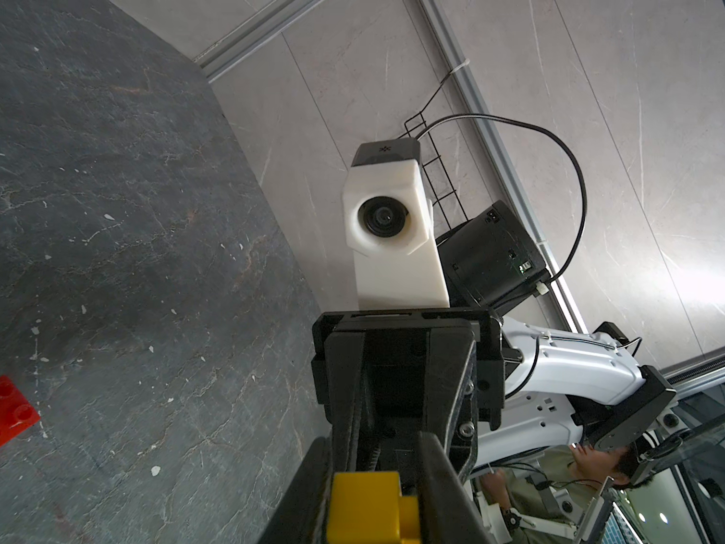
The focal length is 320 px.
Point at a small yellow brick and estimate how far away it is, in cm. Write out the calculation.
Location: (372, 525)
Edges: (328, 525), (419, 523)
Apparent size = √((419 - 328)² + (525 - 523)²) = 91 px
True size ≈ 2.0 cm
Depth = focal length · true size / apparent size = 320 · 2.0 / 91 = 7.0 cm
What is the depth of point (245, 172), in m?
0.658
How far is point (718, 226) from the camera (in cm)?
62.4
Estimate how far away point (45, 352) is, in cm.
22.4
